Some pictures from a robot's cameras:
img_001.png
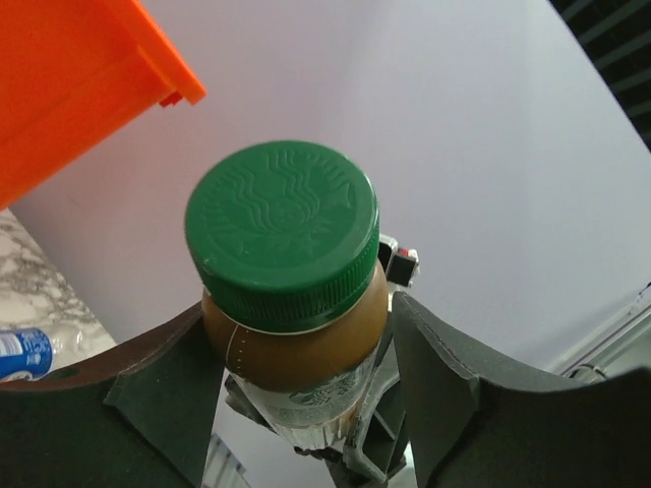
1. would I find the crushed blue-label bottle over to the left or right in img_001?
Left
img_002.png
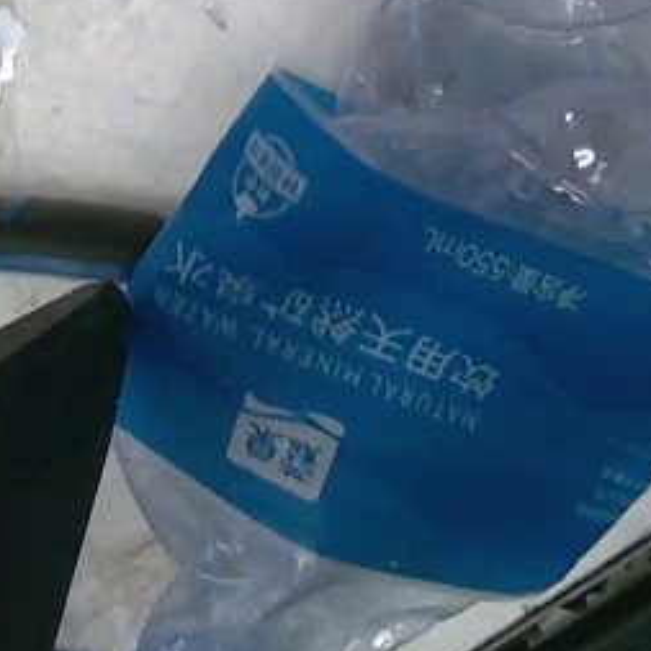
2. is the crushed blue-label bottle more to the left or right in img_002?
Right
